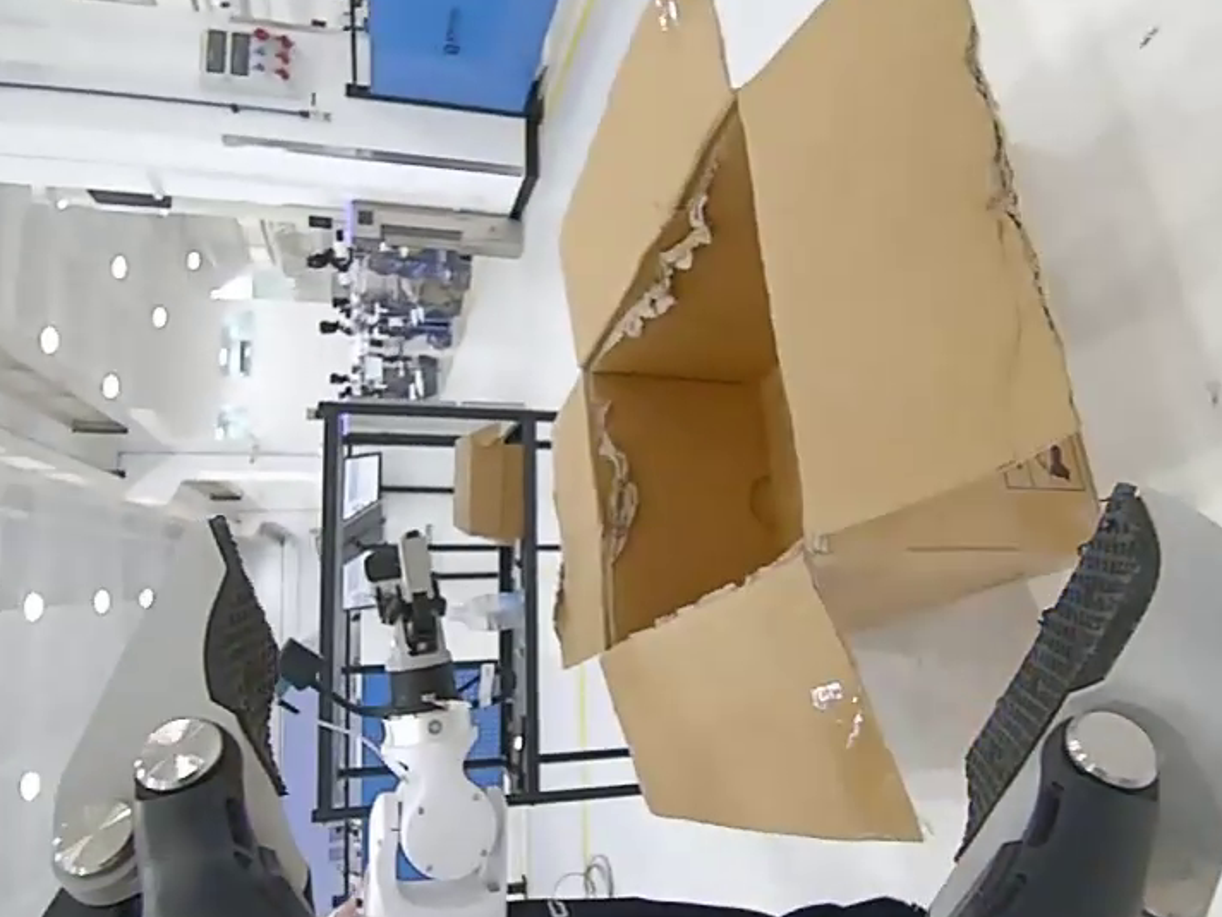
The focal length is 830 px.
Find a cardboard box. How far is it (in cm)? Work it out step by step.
Position in the image: (491, 464)
Edges: (486, 537), (491, 424)
Apparent size = sqrt((491 - 486)**2 + (537 - 424)**2) = 113 px
Actual size ~ 22.5 cm
Distance = focal length * actual size / apparent size = 830 * 22.5 / 113 = 165.3 cm
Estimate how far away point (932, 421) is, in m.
0.29
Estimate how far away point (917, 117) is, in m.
0.30
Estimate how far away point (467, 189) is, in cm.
502.5
